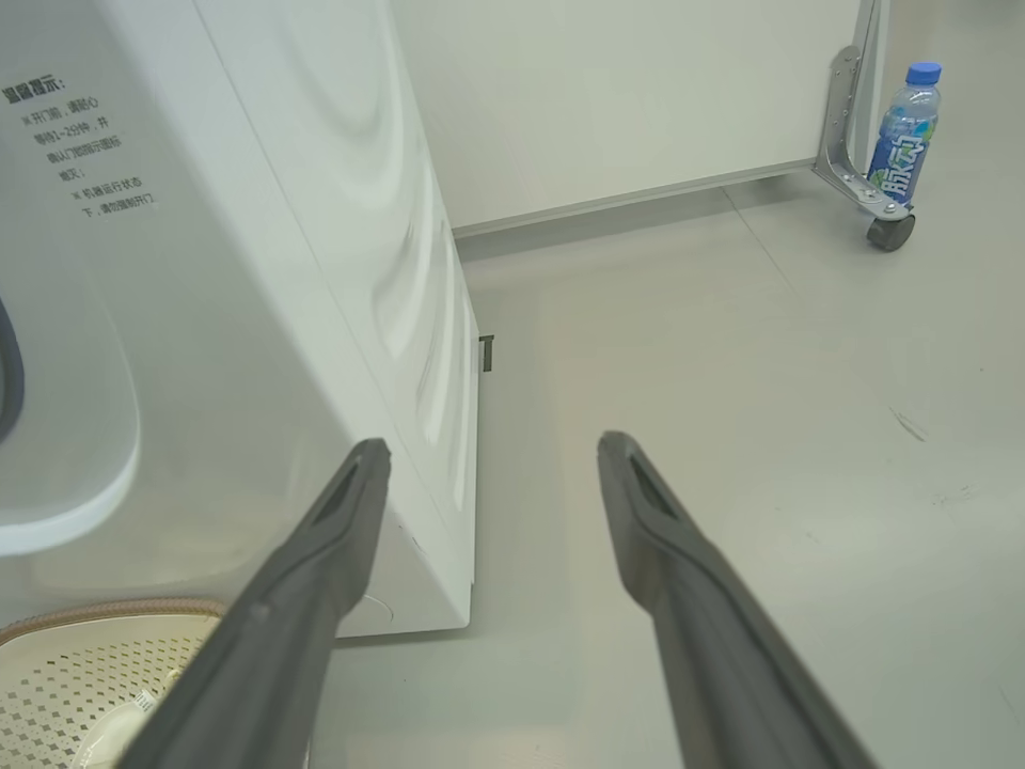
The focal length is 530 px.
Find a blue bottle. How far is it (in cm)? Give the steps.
Pixel: (911, 119)
Edge pixels: (882, 121), (932, 137)
Size in the image = √((932 - 882)² + (137 - 121)²) = 52 px
Actual size ≈ 6.9 cm
Distance from the camera = focal length · actual size / size in the image = 530 · 6.9 / 52 = 70.3 cm
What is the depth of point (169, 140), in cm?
17.5
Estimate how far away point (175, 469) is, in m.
0.296
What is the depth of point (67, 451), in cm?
31.7
